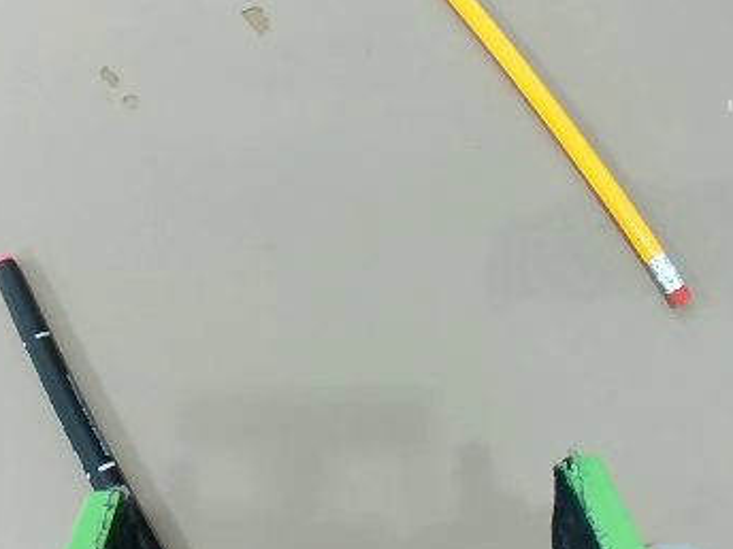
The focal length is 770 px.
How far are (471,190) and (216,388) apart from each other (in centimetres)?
10.7

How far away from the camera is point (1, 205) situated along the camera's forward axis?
0.27m

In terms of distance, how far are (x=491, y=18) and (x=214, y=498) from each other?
0.625 ft

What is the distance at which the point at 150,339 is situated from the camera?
10.11 inches

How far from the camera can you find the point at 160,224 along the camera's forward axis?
0.856 feet

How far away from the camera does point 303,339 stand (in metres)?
0.25

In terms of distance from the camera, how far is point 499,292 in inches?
9.73

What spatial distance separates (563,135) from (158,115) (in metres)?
0.14

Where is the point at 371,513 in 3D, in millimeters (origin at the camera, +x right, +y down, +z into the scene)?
(2, 78, 243)

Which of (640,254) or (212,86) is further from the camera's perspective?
(212,86)

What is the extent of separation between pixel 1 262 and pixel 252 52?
0.389 feet

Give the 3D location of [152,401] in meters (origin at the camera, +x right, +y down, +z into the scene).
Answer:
(-0.073, 0.043, 0.254)

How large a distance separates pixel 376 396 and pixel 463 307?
40 mm

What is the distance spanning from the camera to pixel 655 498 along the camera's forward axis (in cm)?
23.4

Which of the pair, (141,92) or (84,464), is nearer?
(84,464)

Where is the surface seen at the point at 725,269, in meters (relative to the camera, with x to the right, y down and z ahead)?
(0.121, -0.002, 0.240)

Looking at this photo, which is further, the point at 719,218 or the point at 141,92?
the point at 141,92

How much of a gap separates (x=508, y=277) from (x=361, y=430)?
6.9 centimetres

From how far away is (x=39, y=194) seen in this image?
26.7 centimetres

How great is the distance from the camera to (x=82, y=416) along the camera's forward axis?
24.8cm

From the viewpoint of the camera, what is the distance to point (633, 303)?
0.795 ft
